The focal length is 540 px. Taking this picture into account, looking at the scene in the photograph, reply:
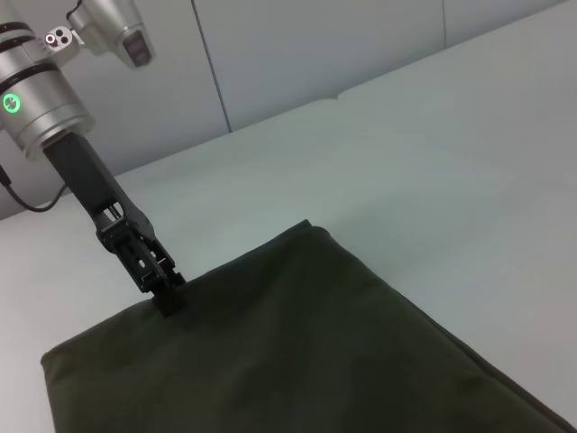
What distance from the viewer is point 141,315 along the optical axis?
1.434ft

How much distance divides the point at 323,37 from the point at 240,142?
20.9 centimetres

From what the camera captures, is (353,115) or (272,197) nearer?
(272,197)

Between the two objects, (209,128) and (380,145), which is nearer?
(380,145)

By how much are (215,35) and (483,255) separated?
486mm

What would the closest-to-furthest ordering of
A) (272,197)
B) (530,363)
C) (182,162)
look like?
(530,363), (272,197), (182,162)

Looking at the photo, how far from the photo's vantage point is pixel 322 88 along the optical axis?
2.749 feet

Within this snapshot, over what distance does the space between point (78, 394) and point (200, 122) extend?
47.1 cm

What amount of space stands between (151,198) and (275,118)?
23.6 centimetres

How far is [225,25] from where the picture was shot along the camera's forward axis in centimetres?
73.7

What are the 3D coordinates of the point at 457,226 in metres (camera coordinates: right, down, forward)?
(0.138, 0.008, 0.462)

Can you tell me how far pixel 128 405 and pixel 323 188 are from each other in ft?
0.975

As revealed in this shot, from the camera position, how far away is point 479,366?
0.332m

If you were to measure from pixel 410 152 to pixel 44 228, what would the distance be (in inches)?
16.83

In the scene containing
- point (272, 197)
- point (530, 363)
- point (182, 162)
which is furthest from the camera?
point (182, 162)

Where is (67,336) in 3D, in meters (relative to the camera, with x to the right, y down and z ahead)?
(-0.186, 0.097, 0.452)

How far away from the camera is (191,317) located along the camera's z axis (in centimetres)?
41.9

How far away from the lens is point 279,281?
1.427 feet

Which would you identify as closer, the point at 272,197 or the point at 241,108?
the point at 272,197

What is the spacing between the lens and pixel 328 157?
0.641m

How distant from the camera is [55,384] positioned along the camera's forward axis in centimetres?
39.9

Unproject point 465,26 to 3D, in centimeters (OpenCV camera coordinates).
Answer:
(28.3, -31.5, 90.7)

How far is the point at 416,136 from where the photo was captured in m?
0.635
